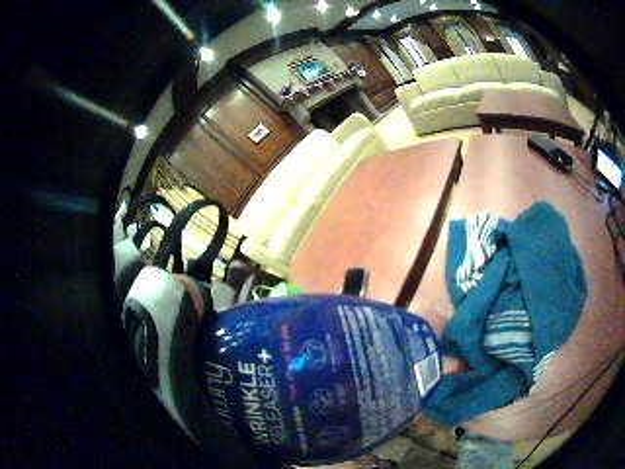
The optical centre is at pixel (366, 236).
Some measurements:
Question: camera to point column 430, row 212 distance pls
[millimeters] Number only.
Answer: 364

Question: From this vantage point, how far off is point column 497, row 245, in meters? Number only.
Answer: 0.202

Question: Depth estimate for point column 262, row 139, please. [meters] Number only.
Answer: 2.026

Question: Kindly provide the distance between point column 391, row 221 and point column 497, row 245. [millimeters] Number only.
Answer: 269

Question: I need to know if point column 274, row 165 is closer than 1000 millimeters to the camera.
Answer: no

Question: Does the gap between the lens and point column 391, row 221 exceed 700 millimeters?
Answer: no

